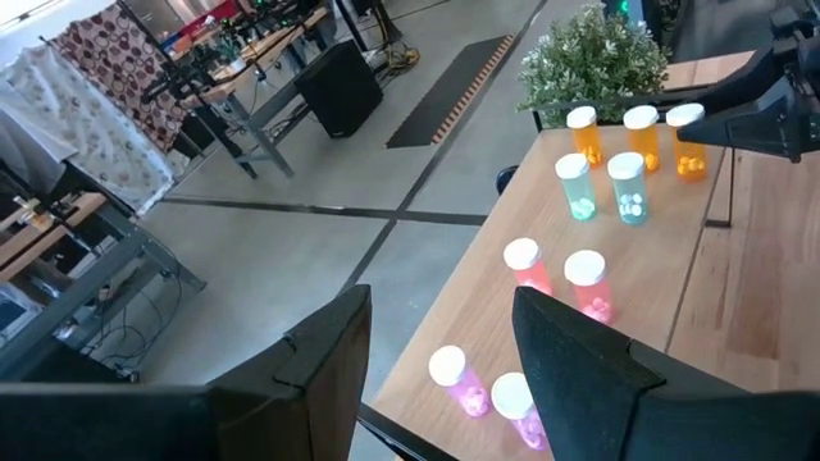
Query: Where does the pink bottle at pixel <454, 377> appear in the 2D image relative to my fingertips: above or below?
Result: The pink bottle at pixel <454, 377> appears below the fingertips in the 2D image.
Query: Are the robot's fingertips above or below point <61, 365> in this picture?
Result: The robot's fingertips appear above point <61, 365> in the picture.
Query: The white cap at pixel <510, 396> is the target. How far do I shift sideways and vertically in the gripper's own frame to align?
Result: It's 0.047 metres right and 0.119 metres down.
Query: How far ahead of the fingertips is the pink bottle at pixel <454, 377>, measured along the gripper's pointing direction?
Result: Around 0.125 metres forward.
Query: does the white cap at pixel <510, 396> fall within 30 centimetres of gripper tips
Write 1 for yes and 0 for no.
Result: 1
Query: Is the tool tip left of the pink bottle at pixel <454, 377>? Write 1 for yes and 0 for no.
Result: 1
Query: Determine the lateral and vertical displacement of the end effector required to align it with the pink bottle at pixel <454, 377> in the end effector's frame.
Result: Move 0.016 metres right and 0.124 metres down.
